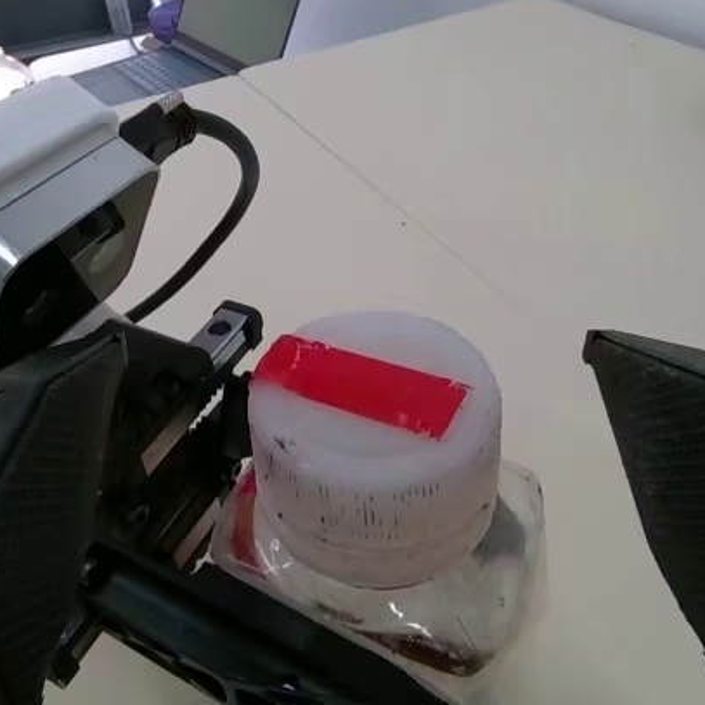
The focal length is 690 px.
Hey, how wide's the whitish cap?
1.5 inches

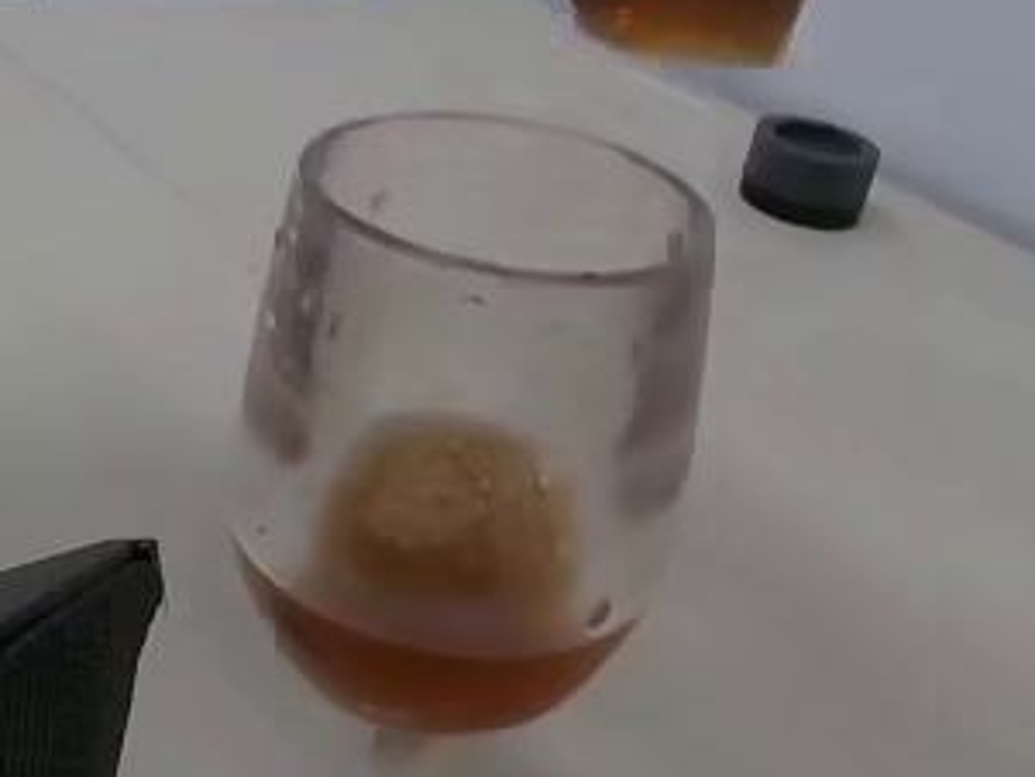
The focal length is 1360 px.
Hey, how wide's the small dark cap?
2.4 inches

